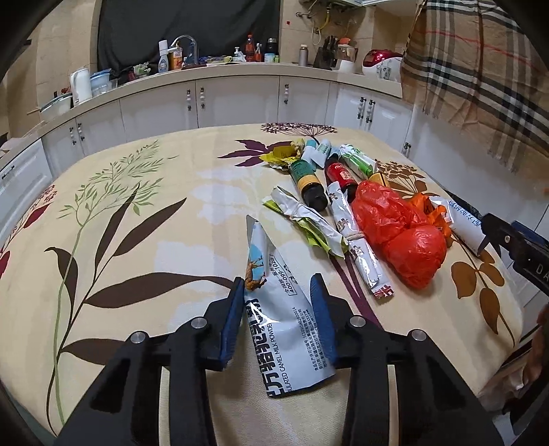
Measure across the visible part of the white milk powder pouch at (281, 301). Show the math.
Actual size ≈ 3.2 cm
Endpoints: (246, 312), (304, 294)
Size in pixels = sqrt((304 - 246)^2 + (312 - 294)^2) = 61 px
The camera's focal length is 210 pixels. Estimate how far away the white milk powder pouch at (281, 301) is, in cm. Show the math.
Depth = focal length * actual size / size in pixels = 210 * 3.2 / 61 = 11.0 cm
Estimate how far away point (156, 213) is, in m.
0.183
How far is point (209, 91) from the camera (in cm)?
85.8
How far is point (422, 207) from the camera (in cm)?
15.7
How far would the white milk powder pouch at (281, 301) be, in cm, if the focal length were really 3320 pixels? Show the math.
Depth = focal length * actual size / size in pixels = 3320 * 3.2 / 61 = 174.2 cm
